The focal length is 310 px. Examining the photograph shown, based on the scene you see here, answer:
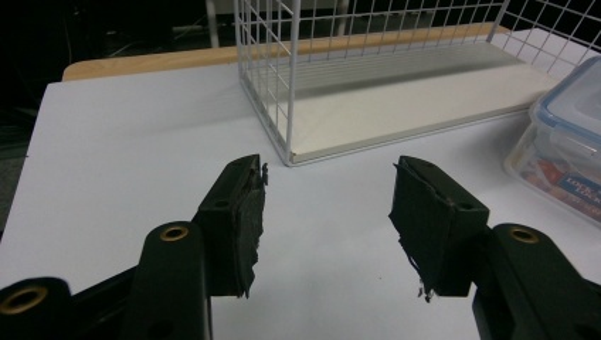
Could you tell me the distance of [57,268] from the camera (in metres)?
0.19

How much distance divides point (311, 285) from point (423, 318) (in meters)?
0.07

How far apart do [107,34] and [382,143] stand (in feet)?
6.61

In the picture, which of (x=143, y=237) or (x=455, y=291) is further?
(x=143, y=237)

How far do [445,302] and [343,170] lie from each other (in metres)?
0.13

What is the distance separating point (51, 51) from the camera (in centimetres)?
103.8

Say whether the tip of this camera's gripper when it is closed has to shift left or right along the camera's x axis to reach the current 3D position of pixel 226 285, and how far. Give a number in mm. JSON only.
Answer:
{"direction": "left", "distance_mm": 29}

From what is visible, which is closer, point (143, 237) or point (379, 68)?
point (143, 237)

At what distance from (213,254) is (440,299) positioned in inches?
6.80

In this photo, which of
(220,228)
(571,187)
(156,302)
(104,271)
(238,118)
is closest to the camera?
(156,302)

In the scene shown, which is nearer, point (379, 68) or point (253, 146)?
point (253, 146)

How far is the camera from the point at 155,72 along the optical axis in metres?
0.37

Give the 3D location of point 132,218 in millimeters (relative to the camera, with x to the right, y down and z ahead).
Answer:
(-122, 35, 223)

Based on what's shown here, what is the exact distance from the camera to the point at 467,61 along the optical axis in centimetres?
41.8

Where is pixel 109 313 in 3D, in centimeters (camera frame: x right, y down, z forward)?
(-4.0, 3.0, 6.3)

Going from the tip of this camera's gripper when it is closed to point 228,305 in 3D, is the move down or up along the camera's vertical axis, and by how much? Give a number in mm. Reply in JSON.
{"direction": "down", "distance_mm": 74}

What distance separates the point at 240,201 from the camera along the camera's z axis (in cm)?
8.0

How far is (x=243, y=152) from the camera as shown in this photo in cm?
28.1

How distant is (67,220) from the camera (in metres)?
0.22

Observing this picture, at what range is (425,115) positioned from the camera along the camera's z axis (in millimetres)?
320

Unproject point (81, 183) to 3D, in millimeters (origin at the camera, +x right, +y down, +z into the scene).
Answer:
(-175, 10, 244)

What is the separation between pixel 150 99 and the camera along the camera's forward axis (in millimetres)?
332

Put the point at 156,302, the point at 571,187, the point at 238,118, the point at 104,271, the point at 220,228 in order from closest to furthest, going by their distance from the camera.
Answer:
the point at 156,302 → the point at 220,228 → the point at 104,271 → the point at 571,187 → the point at 238,118

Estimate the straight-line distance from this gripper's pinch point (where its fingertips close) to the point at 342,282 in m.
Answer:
0.11

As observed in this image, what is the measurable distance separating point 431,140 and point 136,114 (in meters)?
0.30

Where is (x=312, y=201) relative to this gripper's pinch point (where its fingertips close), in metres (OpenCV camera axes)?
(0.000, 0.018, 0.131)

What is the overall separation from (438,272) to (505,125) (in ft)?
1.09
